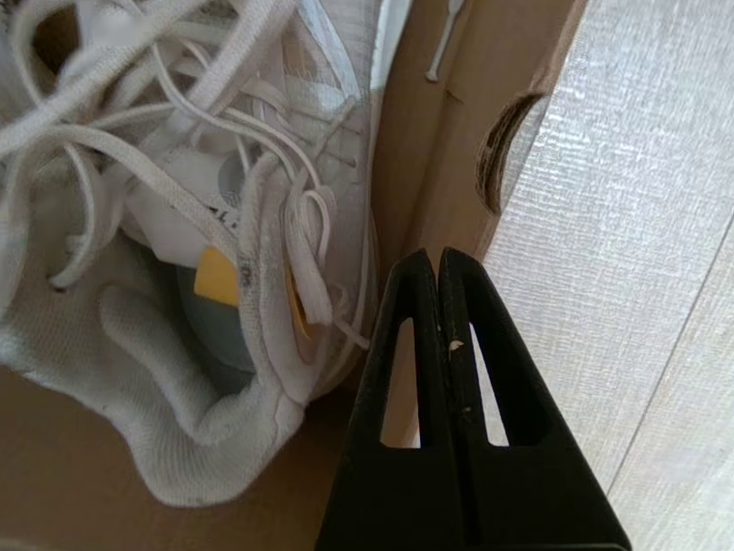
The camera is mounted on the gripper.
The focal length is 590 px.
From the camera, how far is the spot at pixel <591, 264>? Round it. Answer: It's about 28 centimetres away.
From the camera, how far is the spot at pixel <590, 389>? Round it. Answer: It's about 31 centimetres away.
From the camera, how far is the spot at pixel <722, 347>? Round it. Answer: It's about 30 centimetres away.
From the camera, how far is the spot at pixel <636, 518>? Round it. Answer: It's about 35 centimetres away.
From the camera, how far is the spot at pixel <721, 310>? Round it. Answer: It's about 29 centimetres away.
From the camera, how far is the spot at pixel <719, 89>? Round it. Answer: It's about 25 centimetres away.
